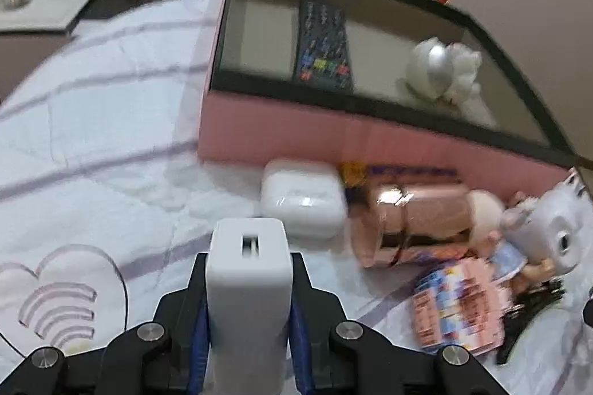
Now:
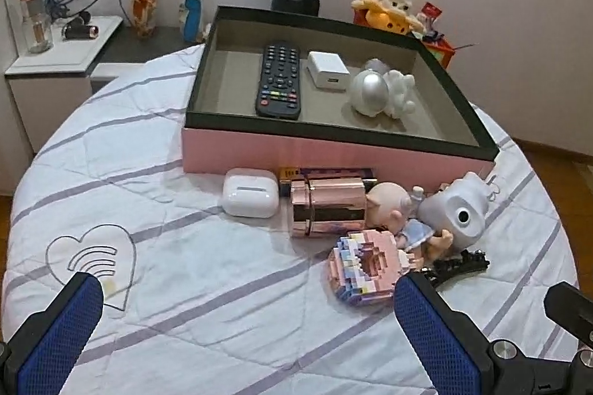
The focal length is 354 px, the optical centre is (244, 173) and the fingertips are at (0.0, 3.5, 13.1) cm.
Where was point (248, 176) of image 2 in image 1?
[301, 172]
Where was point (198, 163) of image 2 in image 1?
[223, 147]
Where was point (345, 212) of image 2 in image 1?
[446, 235]
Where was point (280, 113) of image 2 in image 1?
[329, 84]
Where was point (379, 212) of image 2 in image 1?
[474, 232]
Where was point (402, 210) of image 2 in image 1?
[500, 231]
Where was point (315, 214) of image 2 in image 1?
[410, 237]
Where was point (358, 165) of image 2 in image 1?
[441, 164]
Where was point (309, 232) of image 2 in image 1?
[396, 262]
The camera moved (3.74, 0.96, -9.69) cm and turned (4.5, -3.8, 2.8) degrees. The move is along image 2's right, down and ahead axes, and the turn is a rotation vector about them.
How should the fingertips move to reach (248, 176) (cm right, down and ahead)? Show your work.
Match in image 1: (301, 172)
Lens distortion: small
With the camera's turn undone = (301, 172) rotated by (-4.5, 3.8, -2.8) degrees = (326, 197)
Shift in x = 326 - 248 = 78 px
Pixels from centre = 326 - 244 = 82 px
Depth = (focal length * move right - pixels from centre * move ahead) / shift = (354 * 3.74 - 82 * (-9.69)) / 78 = (1323.96 - (-794.58)) / 78 = 2118.54 / 78 = 27.2 cm
Right of the camera = (x - centre x) * depth / focal length = (248 - 244) * 27.2 / 354 = 0.3 cm
Down from the camera = (y - centre y) * depth / focal length = (176 - 173) * 27.2 / 354 = 0.2 cm
Offset = (right, down, depth) - fingertips = (0.3, 0.2, 27.2) - (0.0, 3.5, 13.1) = (0.3, -3.3, 14.1) cm
If I closed now, would that point be between the fingertips? no
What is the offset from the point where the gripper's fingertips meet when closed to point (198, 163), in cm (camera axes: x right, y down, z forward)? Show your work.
Match in image 1: (223, 147)
Lens distortion: small
With the camera's turn undone = (223, 147) rotated by (-4.5, 3.8, -2.8) degrees = (246, 175)
Shift in x = 246 - 198 = 48 px
Pixels from centre = 246 - 244 = 2 px
Depth = (focal length * move right - pixels from centre * move ahead) / shift = (354 * 3.74 - 2 * (-9.69)) / 48 = (1323.96 - (-19.38)) / 48 = 1343.34 / 48 = 28.0 cm
Right of the camera = (x - centre x) * depth / focal length = (198 - 244) * 28.0 / 354 = -3.6 cm
Down from the camera = (y - centre y) * depth / focal length = (163 - 173) * 28.0 / 354 = -0.8 cm
Offset = (right, down, depth) - fingertips = (-3.6, -0.8, 28.0) - (0.0, 3.5, 13.1) = (-3.6, -4.3, 14.9) cm
If I closed now, would that point be between the fingertips? no
